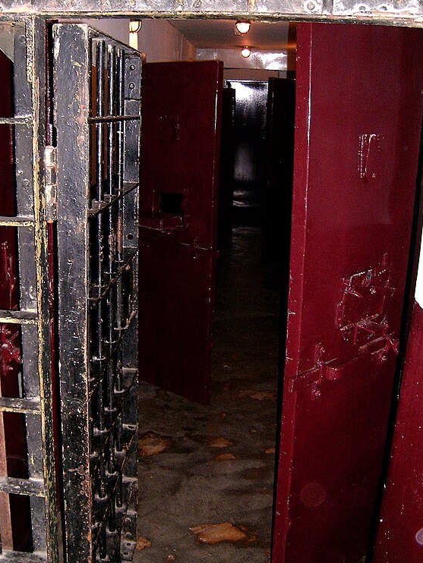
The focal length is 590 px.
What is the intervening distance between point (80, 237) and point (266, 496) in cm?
209

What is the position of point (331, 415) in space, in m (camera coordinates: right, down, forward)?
(0.46, 0.51, 2.27)

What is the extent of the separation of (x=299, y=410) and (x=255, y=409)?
2072 millimetres

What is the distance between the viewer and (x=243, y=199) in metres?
11.3

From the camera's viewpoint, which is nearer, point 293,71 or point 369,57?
point 369,57

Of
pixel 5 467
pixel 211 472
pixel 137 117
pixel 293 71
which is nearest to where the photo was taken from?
pixel 5 467

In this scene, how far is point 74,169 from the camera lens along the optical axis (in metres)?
1.59

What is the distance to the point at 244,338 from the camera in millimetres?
5517

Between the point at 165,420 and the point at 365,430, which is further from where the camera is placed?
the point at 165,420

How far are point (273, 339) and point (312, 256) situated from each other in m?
3.58

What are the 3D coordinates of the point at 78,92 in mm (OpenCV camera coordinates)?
(-348, -496, 1542)

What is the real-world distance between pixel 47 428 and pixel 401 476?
105cm

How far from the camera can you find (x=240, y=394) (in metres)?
4.36

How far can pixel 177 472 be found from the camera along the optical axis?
3.35 metres

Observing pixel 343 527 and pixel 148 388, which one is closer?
pixel 343 527

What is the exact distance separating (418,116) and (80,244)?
1444mm

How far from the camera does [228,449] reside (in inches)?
142

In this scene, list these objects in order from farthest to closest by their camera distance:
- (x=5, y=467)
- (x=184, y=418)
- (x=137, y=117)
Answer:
(x=184, y=418) > (x=137, y=117) > (x=5, y=467)

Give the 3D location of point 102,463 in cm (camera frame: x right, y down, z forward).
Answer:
(-39, 65, 211)

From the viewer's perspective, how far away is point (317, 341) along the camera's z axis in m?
2.10

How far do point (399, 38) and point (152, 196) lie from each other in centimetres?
226

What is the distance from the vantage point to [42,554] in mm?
1825

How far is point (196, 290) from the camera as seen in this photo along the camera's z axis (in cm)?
396
